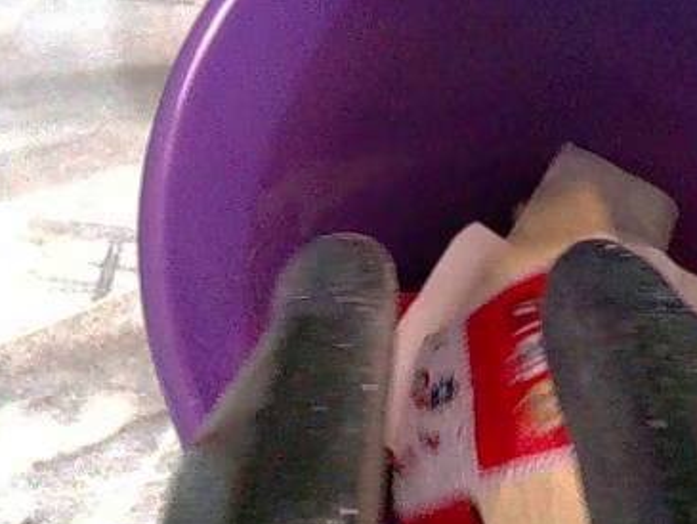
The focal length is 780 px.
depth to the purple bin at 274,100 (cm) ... 24.2
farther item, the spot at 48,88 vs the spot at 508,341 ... spot at 48,88
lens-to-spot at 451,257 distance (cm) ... 36.2
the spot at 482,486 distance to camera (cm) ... 29.9
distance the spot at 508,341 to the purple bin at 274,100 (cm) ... 14.4
